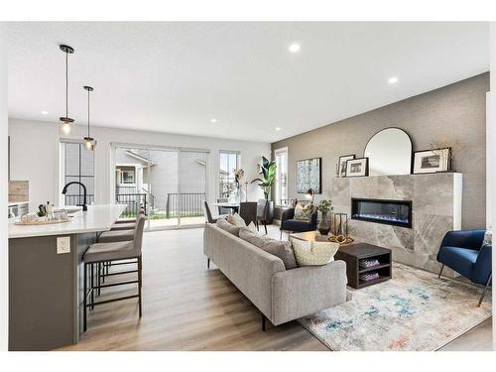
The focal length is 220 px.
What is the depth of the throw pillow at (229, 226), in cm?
291.7
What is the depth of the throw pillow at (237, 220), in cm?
318.6
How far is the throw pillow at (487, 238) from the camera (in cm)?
264.8
